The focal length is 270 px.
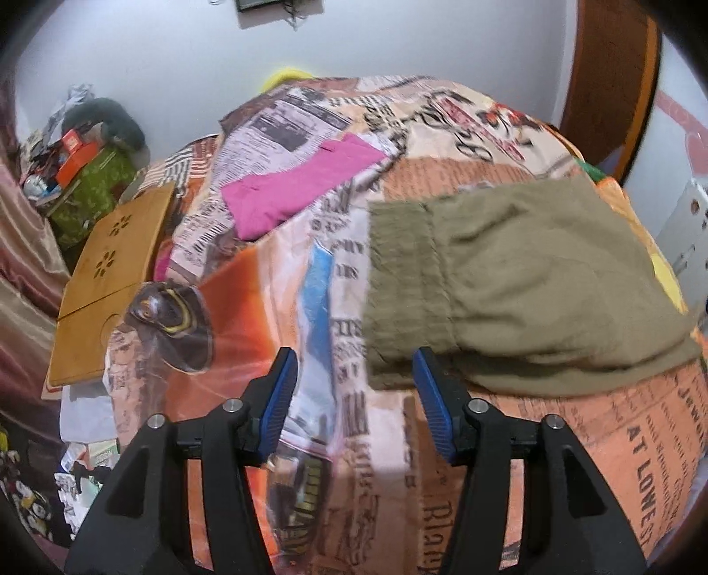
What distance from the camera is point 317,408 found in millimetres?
211

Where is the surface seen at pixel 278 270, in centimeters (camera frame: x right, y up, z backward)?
(-8.7, 1.7, -30.2)

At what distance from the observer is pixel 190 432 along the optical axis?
0.205 feet

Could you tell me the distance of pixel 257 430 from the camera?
6.8 cm

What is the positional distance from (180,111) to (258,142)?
1064 millimetres

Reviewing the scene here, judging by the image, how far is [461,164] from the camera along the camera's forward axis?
0.350 meters

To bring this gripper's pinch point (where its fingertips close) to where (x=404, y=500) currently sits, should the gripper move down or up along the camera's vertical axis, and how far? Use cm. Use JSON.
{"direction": "down", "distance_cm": 8.7}

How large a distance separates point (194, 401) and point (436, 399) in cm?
21.7

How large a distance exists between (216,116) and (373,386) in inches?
60.91

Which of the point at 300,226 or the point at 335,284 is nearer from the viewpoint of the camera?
the point at 335,284

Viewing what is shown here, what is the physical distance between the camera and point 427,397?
92 mm

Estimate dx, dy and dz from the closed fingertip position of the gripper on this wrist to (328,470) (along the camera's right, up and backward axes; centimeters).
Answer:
(-1.9, -9.9, -3.2)

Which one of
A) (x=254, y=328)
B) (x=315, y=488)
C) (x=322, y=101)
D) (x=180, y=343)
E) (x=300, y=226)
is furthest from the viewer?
(x=322, y=101)

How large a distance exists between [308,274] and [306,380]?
11.3 cm

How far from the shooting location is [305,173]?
42.4 cm

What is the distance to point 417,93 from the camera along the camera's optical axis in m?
0.535

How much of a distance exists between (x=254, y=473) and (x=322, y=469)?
0.196 ft

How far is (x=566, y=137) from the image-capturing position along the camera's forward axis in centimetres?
151.8

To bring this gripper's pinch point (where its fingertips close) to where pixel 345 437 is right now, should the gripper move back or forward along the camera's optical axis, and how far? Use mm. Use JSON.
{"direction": "forward", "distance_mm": 37}

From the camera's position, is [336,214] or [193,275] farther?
[336,214]

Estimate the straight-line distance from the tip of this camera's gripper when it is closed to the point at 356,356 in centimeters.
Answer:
6.9

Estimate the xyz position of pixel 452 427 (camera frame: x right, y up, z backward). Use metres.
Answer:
(0.029, -0.042, -0.069)

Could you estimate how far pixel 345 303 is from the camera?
23.4 centimetres

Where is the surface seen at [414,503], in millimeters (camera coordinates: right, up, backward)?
(33, -122, -113)

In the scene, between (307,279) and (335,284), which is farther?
(307,279)

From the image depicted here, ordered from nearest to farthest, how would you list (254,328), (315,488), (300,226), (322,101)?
(315,488) → (254,328) → (300,226) → (322,101)

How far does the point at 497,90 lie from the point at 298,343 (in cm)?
207.6
